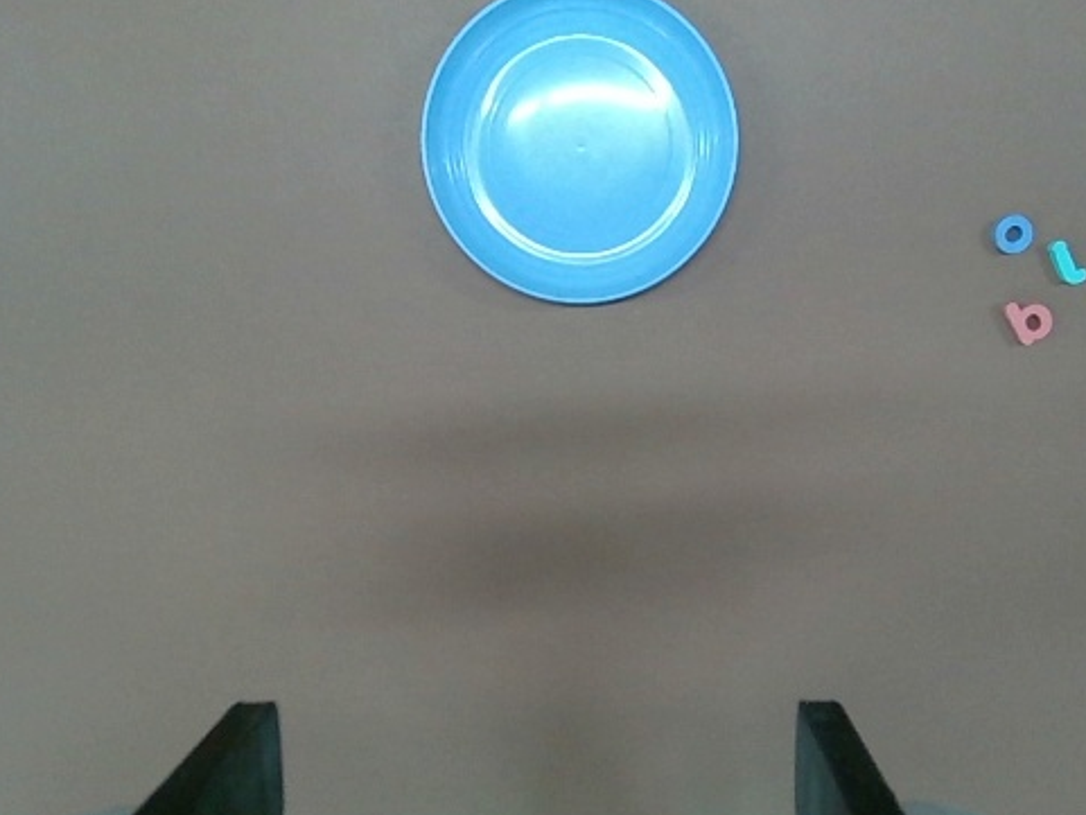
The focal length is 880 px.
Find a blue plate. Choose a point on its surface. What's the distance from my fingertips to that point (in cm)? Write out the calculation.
Where the fingertips would meet: at (541, 719), depth ≈ 16.4 cm
Blue plate: at (581, 132), depth ≈ 56.2 cm
Forward = object depth - fingertip depth = 56.2 - 16.4 = 39.8 cm
Right of the fingertips ≈ 0.1 cm
Down from the fingertips ≈ -22.8 cm
Distance = sqrt(forward^2 + right^2 + down^2) = sqrt(39.8^2 + 0.1^2 + (-22.8)^2) = 45.9 cm
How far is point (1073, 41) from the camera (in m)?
0.552
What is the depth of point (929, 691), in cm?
64.7
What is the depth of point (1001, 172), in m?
0.569
